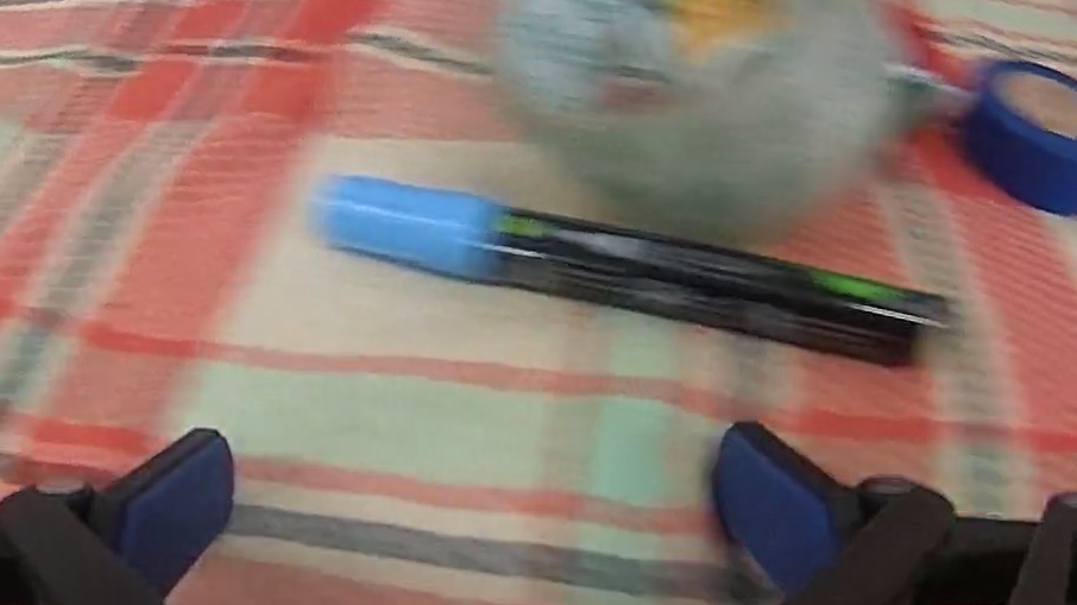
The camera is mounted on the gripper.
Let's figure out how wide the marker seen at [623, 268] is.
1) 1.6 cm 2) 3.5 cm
1
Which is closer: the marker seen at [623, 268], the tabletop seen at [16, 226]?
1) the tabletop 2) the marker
2
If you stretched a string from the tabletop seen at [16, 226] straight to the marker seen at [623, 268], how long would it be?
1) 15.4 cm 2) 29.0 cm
1
